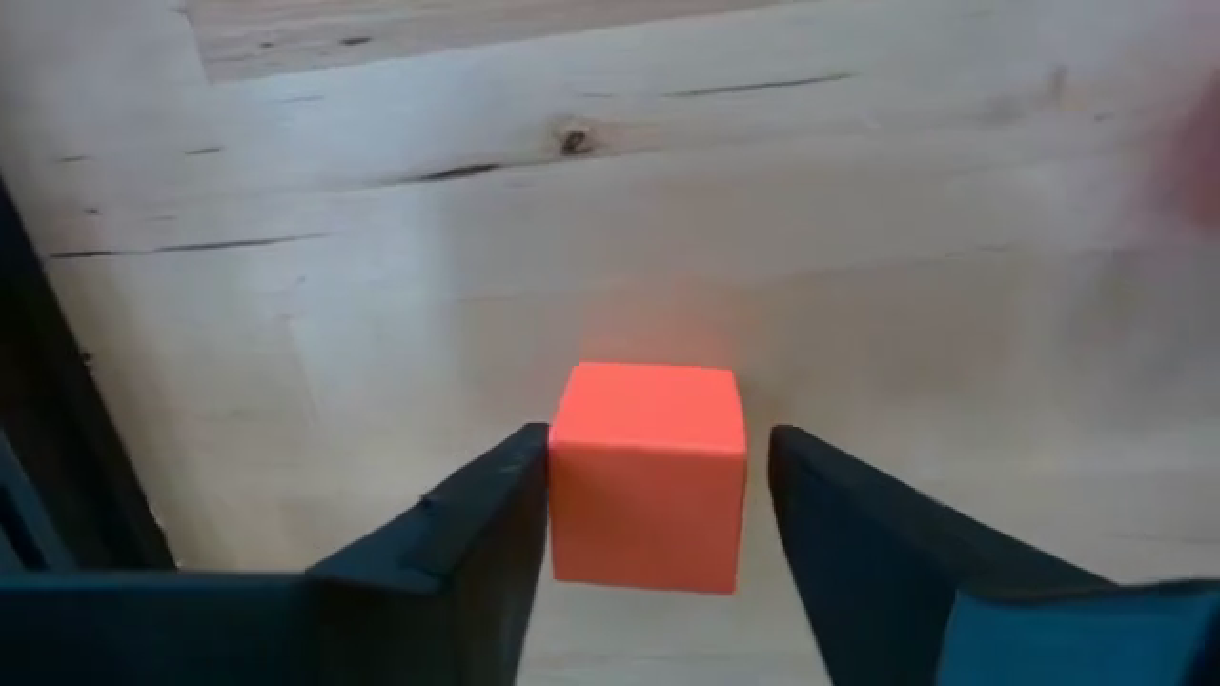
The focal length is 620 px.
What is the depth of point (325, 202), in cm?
11.4
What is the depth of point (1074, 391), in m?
0.111
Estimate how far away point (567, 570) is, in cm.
10.0
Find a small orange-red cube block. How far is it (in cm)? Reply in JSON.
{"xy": [649, 479], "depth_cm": 9.3}
